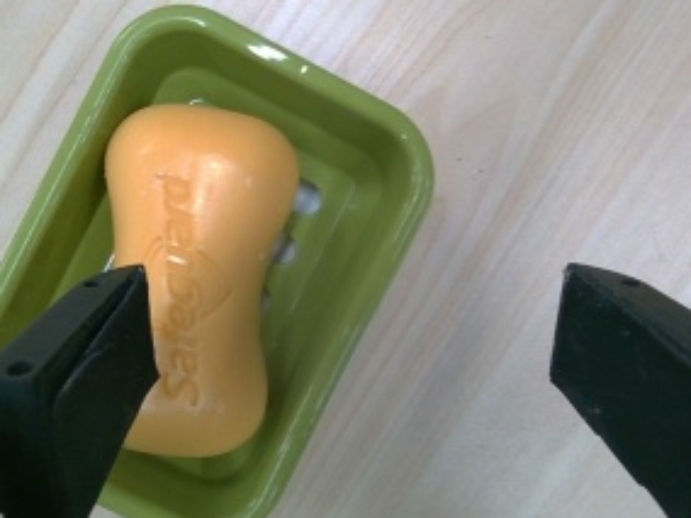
At what distance from the camera does the green soap dish at (x=383, y=173) appear?
=> I'd estimate 15.6 centimeters.
If I'm looking through this camera, how far away is the spot at pixel (x=54, y=329)?
=> Approximately 7.0 centimeters.
how far away is the green soap dish at (x=383, y=173) from the spot at pixel (x=54, y=329)
=> 10.6 centimeters
how far apart the spot at pixel (x=188, y=465) and the spot at pixel (x=607, y=305)
=> 12.6 centimeters or so.
